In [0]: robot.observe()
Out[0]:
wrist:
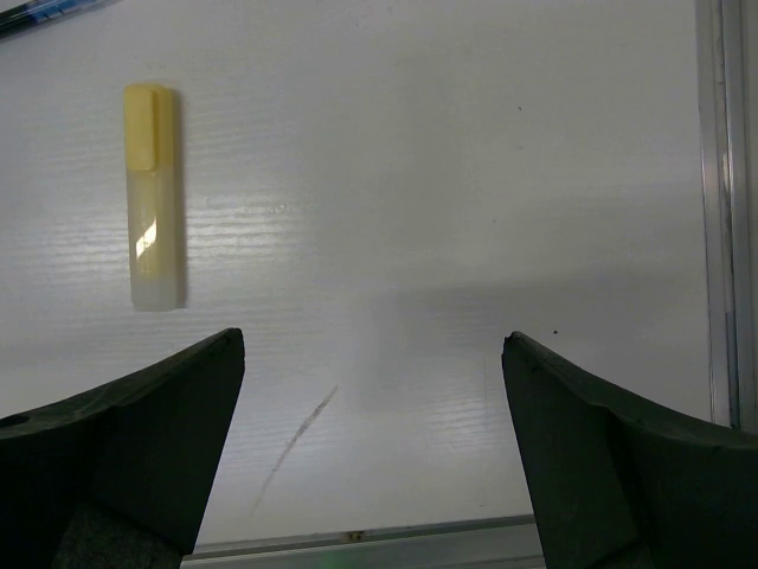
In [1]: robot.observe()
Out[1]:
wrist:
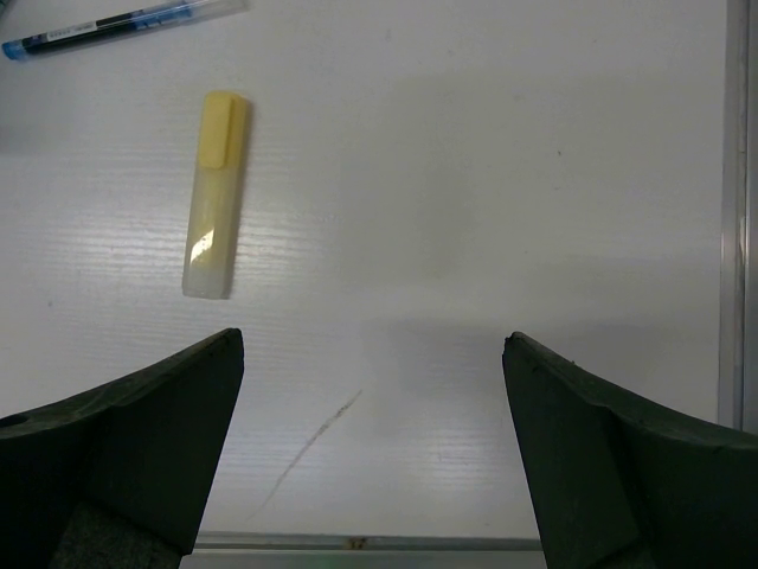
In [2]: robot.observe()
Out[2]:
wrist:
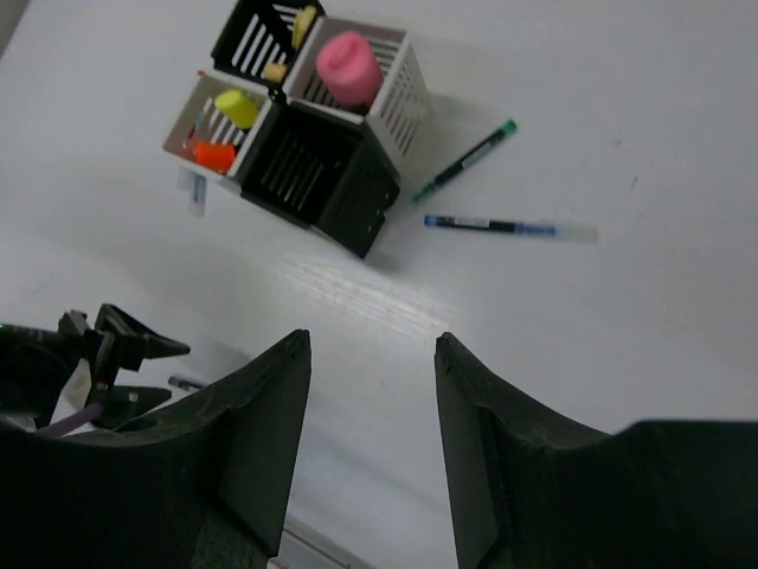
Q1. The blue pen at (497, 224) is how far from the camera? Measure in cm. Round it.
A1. 40 cm

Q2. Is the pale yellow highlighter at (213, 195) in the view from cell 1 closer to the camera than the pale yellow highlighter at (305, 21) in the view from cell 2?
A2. yes

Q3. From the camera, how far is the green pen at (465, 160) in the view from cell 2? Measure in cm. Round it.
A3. 42 cm

